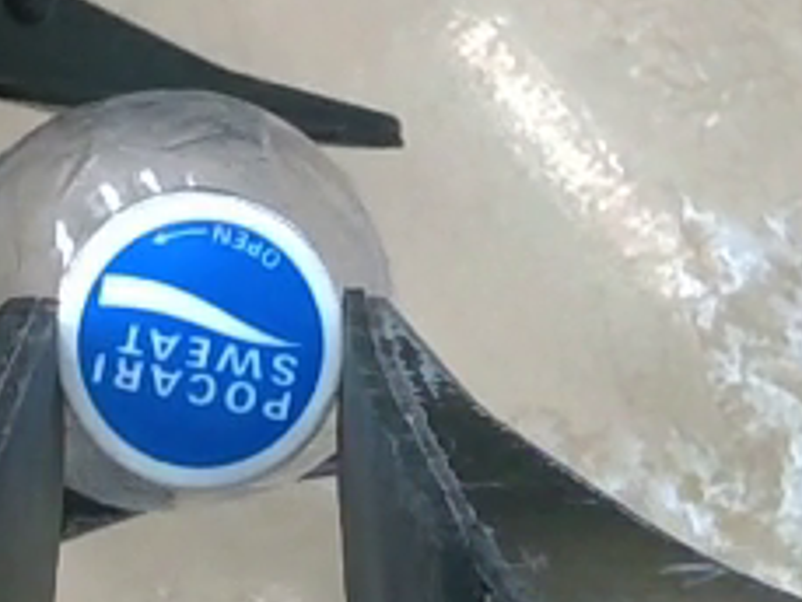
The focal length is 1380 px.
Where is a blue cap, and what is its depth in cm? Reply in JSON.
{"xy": [201, 313], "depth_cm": 13.1}
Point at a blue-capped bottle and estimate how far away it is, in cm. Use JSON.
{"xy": [201, 243], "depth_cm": 13.1}
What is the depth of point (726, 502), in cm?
40.5
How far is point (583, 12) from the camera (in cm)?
47.3
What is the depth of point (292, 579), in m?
0.076
